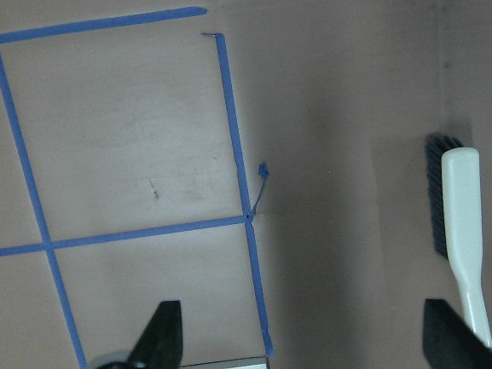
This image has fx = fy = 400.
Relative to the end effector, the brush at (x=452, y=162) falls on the right.
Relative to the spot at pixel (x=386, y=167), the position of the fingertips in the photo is lower.
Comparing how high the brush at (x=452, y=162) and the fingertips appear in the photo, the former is higher.
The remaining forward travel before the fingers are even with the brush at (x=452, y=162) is 10.1 in.
